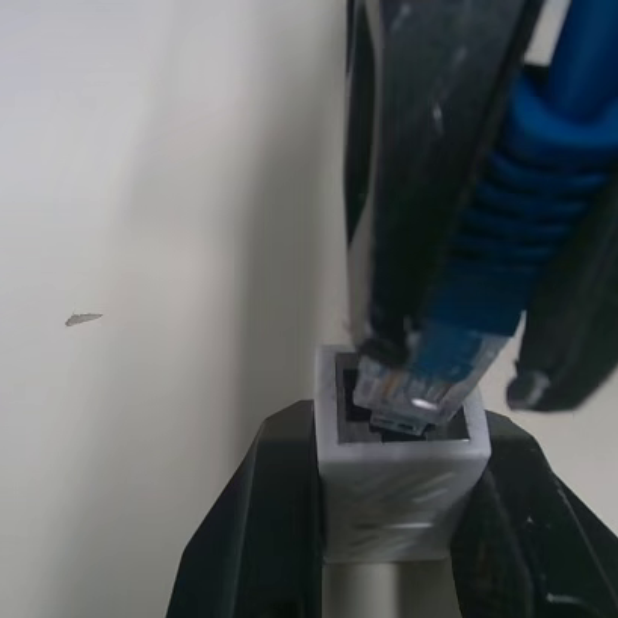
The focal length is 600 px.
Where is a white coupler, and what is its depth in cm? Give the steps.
Pixel: (401, 469)
Opposite edges: (318, 454), (490, 454)
Size in the image = 490 − 318 = 172 px
Actual size ≈ 2.0 cm
Depth = focal length × actual size ÷ size in the image = 600 × 2.0 ÷ 172 = 7.0 cm
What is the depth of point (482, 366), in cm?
6.0
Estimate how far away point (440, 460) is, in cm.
6.9
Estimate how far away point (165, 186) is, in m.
0.15
